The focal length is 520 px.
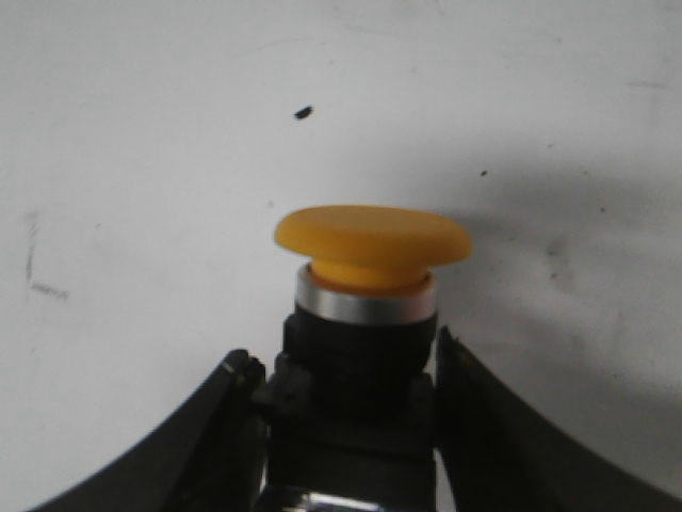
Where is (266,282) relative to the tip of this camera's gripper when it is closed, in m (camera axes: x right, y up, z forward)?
(-0.026, 0.019, 0.056)

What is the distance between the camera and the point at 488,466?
7.0 cm

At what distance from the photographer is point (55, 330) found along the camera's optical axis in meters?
0.194

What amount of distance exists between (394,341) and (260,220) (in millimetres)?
88

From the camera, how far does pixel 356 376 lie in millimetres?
95

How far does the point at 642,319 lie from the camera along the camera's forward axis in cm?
14.6

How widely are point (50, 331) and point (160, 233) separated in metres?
0.059

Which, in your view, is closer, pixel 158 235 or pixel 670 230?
pixel 670 230

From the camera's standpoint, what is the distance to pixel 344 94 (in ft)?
0.533

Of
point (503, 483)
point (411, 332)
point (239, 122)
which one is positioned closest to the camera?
point (503, 483)

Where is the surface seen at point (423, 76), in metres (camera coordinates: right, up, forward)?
(0.026, 0.050, 0.156)

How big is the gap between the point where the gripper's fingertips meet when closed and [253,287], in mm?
67

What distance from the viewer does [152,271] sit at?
18.3 centimetres

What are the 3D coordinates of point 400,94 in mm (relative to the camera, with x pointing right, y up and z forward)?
(19, 45, 158)

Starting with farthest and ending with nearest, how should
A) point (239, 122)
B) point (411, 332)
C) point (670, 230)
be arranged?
point (239, 122)
point (670, 230)
point (411, 332)

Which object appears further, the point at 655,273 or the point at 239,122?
the point at 239,122

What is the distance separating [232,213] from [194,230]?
0.60 inches

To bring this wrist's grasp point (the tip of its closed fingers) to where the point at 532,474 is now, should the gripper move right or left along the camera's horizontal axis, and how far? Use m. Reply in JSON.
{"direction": "right", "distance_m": 0.022}

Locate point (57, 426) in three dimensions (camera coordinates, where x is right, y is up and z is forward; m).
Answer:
(-0.104, -0.068, 0.197)

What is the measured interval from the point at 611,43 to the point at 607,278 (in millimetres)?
64

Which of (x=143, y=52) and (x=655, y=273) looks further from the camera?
(x=143, y=52)

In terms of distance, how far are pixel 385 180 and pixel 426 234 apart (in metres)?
0.056

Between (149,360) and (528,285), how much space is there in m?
0.128

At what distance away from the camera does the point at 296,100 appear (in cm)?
16.6

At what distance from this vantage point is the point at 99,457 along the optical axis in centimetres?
19.3

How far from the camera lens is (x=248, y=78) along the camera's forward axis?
0.170 m

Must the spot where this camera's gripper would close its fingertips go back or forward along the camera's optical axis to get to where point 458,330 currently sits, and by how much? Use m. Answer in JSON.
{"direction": "forward", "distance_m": 0.042}
